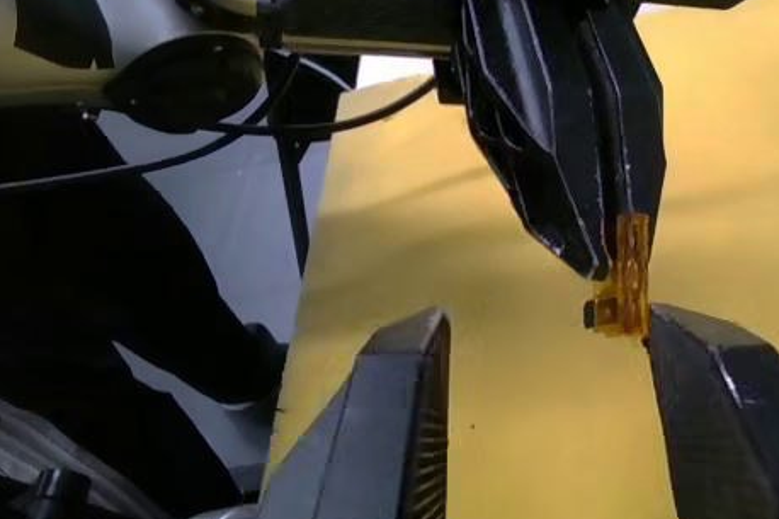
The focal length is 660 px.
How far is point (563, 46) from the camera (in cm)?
11.9
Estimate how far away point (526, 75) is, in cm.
11.6
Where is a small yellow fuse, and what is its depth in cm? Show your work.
Position in the image: (630, 279)
Endpoints: (615, 333), (625, 213)
Size in pixels = sqrt((625 - 615)^2 + (333 - 213)^2) = 120 px
True size: about 1.8 cm
Distance from the camera = focal length * true size / size in pixels = 660 * 1.8 / 120 = 9.9 cm
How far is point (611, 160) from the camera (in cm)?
10.7
